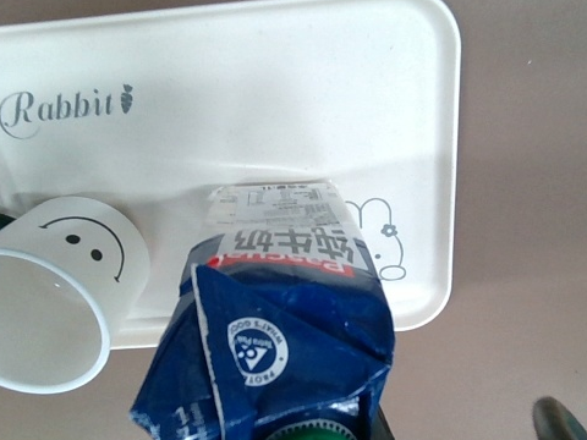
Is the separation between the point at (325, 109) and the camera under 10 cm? no
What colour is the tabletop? Brownish grey
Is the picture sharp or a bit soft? A bit soft and grainy
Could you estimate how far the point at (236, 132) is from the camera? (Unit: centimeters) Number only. 29.3
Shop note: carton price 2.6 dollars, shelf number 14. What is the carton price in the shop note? The carton price is 2.6 dollars.
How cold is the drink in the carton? I can't tell its temperature from a photo.
